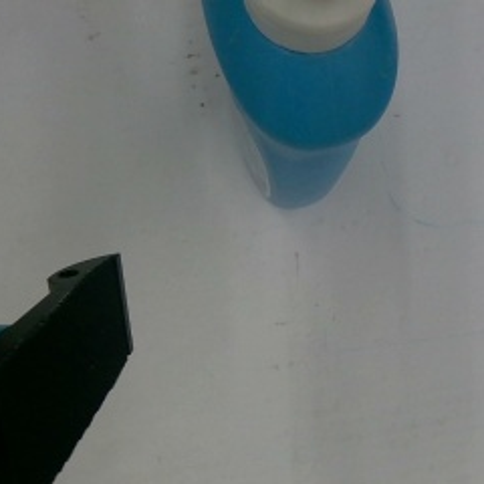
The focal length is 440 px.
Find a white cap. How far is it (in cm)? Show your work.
Location: (309, 25)
Endpoints: (257, 26), (361, 26)
Size in pixels = 361 - 257 = 104 px
Real size ≈ 2.6 cm
Depth = focal length · real size / size in pixels = 440 · 2.6 / 104 = 11.0 cm
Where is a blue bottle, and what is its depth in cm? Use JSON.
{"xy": [305, 51], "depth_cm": 11.2}
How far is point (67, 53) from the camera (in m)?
0.280
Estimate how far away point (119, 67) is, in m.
0.281
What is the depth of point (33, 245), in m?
0.274
